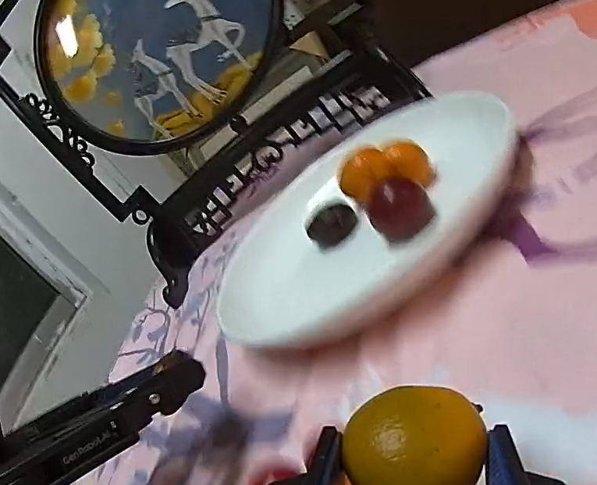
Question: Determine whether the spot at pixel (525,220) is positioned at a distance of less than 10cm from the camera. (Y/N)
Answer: N

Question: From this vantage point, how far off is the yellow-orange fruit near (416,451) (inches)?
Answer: approx. 3.8in

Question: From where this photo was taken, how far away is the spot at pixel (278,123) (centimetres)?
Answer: approx. 54.9cm

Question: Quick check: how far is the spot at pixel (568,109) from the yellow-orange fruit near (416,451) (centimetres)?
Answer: approx. 29.7cm

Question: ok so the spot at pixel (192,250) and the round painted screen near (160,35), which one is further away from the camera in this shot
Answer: the spot at pixel (192,250)

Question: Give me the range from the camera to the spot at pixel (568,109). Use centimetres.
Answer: approx. 29.7cm

